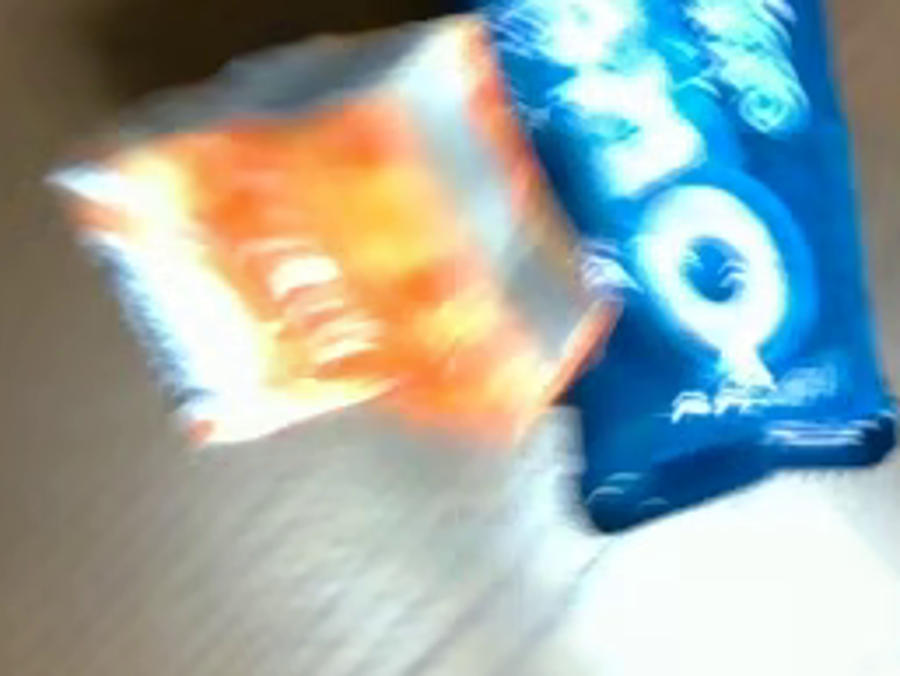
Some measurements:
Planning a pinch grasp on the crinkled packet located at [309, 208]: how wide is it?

68 mm

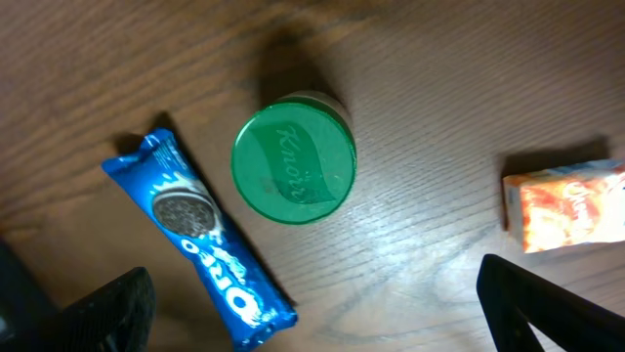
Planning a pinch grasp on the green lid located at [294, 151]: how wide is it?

65 mm

